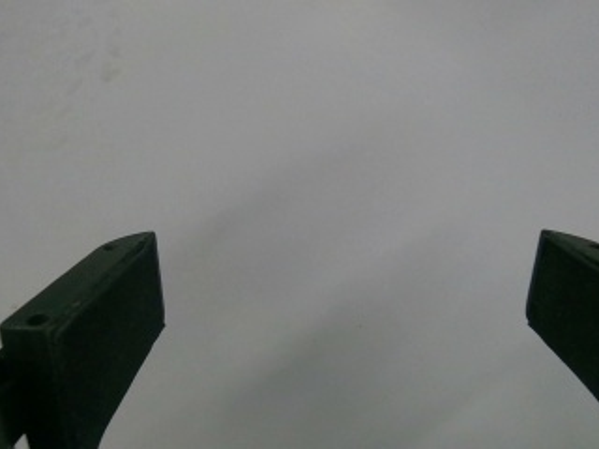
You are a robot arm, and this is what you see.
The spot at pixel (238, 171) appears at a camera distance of 19.0 centimetres.
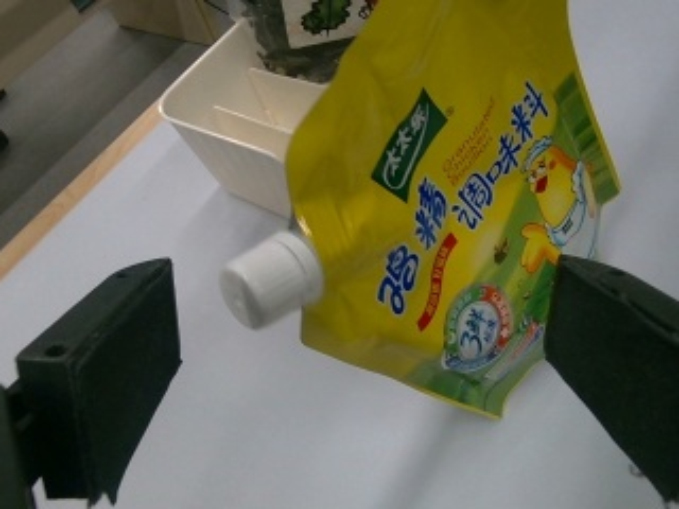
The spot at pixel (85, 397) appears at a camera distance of 6.2 centimetres.
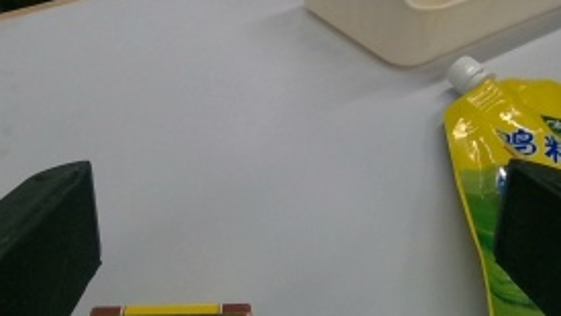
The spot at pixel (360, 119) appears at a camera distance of 27.6 centimetres.
